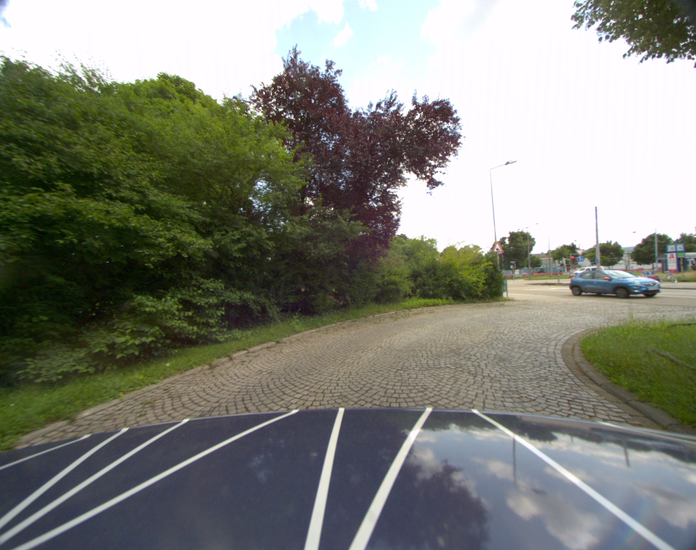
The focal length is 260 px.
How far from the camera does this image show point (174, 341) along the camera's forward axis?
4.92m

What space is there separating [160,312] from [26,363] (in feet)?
5.55

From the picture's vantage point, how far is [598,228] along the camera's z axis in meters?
38.6

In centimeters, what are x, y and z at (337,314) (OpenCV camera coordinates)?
(-45, 171, 1112)

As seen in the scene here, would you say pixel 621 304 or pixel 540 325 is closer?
pixel 540 325

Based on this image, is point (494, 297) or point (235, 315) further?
point (494, 297)

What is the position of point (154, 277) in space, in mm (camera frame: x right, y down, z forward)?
(-4019, 63, 5261)

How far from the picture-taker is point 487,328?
903 centimetres

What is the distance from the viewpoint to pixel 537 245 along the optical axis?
6195 centimetres

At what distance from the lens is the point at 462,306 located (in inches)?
595

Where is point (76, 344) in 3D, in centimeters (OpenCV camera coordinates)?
(-486, 125, 450)

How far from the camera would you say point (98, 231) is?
11.4 feet

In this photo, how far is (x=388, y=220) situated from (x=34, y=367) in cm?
1227

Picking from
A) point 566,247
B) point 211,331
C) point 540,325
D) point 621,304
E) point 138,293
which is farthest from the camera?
point 566,247

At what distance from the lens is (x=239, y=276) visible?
23.0ft

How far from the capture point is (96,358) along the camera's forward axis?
384cm

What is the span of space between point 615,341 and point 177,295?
10.6 metres

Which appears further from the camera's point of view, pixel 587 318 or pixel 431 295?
pixel 431 295

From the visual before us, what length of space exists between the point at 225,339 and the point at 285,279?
3286 millimetres

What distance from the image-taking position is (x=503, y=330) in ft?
28.4

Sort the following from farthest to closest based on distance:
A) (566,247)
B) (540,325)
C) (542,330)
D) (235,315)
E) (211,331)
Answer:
(566,247)
(540,325)
(542,330)
(235,315)
(211,331)

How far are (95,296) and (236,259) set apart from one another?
106 inches

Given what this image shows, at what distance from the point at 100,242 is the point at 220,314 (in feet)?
12.1
